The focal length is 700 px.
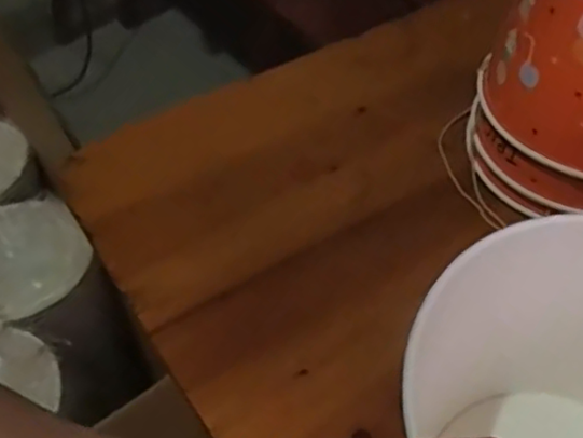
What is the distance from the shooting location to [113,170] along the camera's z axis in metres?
0.48

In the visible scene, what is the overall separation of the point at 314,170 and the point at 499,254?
0.22 m

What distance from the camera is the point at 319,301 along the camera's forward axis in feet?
1.39

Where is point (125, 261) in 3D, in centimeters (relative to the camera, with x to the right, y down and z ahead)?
(-10.1, 2.6, 44.7)

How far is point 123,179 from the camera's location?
477mm

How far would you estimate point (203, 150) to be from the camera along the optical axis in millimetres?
491

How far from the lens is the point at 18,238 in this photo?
0.75m

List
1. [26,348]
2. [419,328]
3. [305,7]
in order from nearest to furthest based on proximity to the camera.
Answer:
1. [419,328]
2. [26,348]
3. [305,7]

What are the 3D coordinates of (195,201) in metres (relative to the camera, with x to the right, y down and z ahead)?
(-0.063, -0.012, 0.473)

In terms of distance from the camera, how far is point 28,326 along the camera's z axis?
0.72 metres

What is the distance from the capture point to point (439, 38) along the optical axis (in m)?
0.59

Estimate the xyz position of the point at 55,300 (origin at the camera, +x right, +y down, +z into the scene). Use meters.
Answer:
(-0.234, 0.080, 0.734)

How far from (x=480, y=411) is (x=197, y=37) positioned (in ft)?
4.72

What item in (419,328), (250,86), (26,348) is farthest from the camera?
(26,348)

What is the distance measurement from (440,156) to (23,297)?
1.466ft

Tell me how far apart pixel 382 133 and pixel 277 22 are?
0.58 meters

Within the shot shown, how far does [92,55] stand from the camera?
1.57 meters

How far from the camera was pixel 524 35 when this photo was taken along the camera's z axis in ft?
1.33

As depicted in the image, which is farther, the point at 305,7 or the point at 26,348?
the point at 305,7

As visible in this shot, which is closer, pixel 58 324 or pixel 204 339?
pixel 204 339

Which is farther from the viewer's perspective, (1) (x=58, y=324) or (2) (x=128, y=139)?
(1) (x=58, y=324)

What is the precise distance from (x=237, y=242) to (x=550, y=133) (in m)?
0.21

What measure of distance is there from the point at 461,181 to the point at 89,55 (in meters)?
1.27
